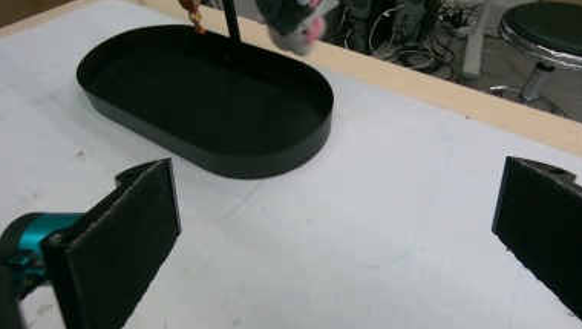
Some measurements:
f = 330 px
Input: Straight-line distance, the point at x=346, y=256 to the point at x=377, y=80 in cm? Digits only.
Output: 25.4
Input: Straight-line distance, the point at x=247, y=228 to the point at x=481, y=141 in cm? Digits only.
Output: 23.2
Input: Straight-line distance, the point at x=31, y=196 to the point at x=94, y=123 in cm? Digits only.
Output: 9.4
